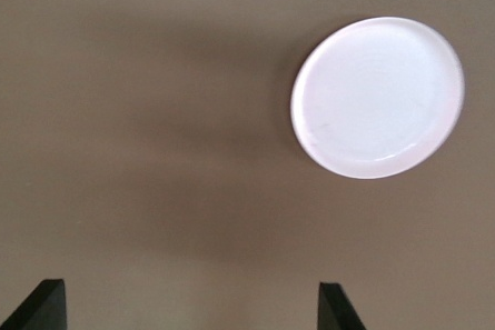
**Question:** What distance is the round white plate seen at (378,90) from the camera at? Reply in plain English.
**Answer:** It's roughly 48.3 centimeters from the lens.

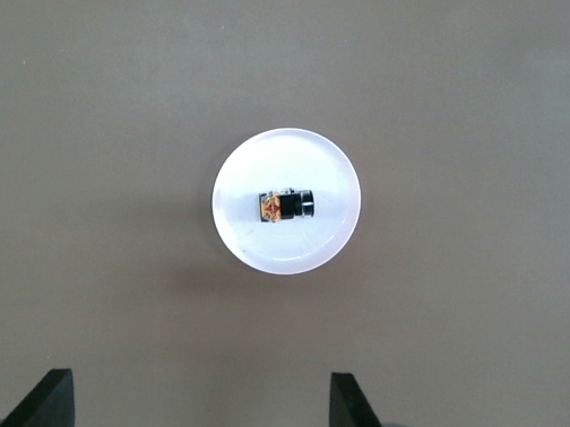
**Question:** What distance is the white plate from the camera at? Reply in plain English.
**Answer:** It's roughly 55.1 centimeters from the lens.

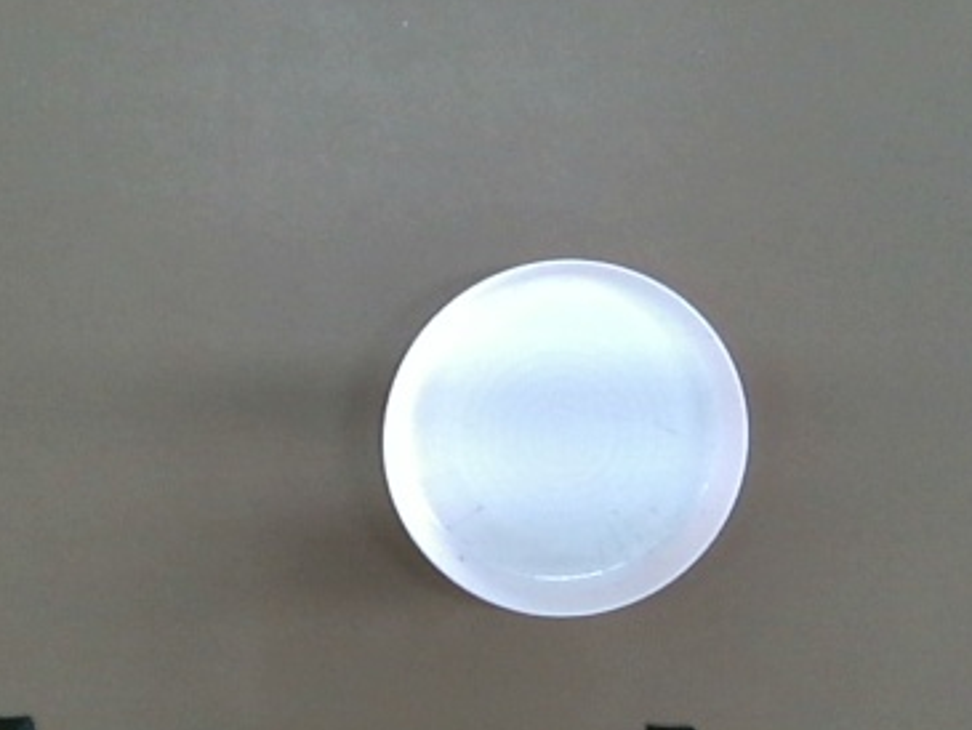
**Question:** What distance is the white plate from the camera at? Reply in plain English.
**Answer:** It's roughly 53.8 centimeters from the lens.

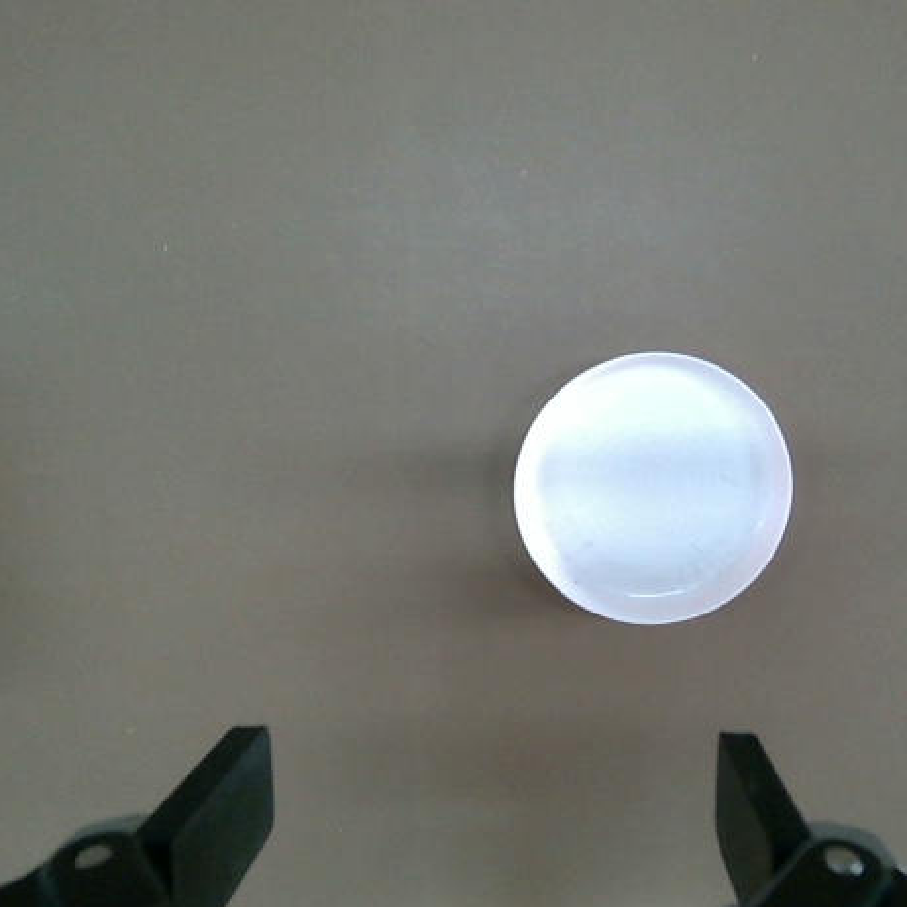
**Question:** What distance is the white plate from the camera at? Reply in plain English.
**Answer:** It's roughly 52.2 centimeters from the lens.

